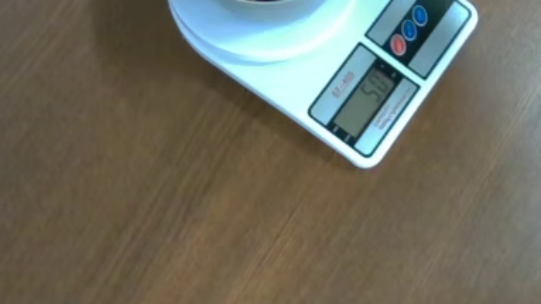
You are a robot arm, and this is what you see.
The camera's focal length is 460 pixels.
[request] Work out how far the surface at column 277, row 20 is from the camera's viewpoint. No need to be exact. Don't use digits.
[reply] Thirty-one centimetres
[request] the camera and the surface at column 133, row 198 less than 70 centimetres apart? (Y/N)
[reply] Y
[request] Report the depth value at the surface at column 243, row 246. No need to be exact. Don't use digits.
[reply] Thirty-three centimetres
